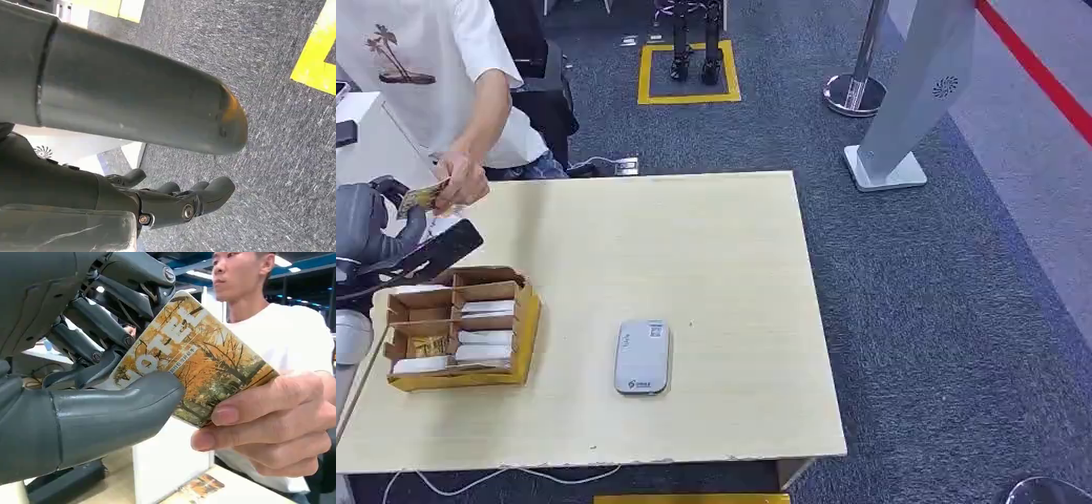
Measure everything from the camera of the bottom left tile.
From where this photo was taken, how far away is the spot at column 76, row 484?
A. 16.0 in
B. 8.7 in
A.
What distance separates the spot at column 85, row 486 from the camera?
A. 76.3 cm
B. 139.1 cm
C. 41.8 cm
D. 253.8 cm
C.
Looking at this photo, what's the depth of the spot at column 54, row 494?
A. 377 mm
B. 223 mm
A.
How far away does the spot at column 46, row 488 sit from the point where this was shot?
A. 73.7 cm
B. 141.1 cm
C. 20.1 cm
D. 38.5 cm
D.
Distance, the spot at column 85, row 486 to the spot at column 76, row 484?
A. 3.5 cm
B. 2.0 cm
B.
